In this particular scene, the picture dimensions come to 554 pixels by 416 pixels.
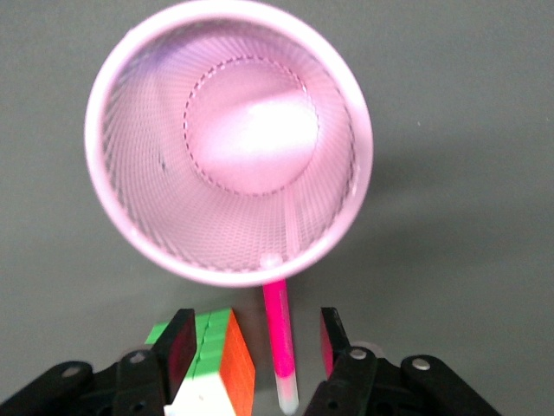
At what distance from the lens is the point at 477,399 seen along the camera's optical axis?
0.090 metres

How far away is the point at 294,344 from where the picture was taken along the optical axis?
246mm

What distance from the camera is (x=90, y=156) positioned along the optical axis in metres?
0.101

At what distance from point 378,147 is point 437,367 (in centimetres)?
12.7

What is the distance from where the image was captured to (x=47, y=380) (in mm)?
101

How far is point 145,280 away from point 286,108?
0.478ft

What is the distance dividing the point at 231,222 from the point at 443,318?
6.92 inches

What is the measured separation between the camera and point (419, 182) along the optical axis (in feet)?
0.671

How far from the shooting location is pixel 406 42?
0.585 ft

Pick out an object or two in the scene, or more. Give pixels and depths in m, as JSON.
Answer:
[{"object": "pink cup", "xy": [112, 204], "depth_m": 0.106}, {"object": "pink marker", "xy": [279, 334], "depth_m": 0.221}]

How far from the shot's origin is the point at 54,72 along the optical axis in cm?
18.3

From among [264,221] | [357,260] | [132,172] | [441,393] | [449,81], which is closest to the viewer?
[441,393]

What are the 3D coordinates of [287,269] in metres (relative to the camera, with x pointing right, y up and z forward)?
(0.003, -0.020, 0.116)

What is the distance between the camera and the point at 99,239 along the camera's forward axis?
217 mm

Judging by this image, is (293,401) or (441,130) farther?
(293,401)

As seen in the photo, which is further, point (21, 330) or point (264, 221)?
point (21, 330)

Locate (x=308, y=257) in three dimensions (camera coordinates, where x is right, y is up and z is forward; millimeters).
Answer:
(10, -16, 115)

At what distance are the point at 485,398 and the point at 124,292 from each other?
11.29 inches
